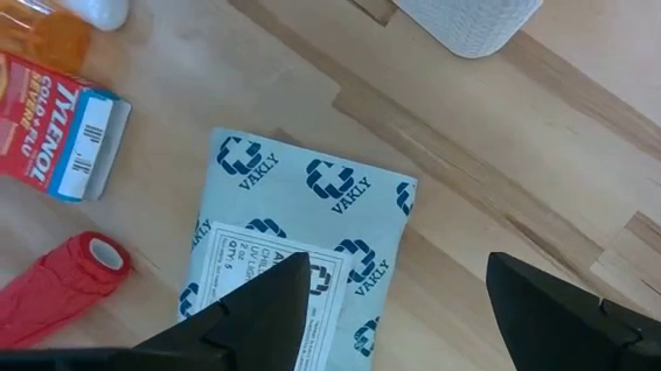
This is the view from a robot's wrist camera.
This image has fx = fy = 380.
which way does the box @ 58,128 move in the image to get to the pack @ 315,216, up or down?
Down
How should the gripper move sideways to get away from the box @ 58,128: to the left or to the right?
Right
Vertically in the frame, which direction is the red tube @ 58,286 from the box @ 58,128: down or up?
Down
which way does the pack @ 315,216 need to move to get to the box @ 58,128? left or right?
Left
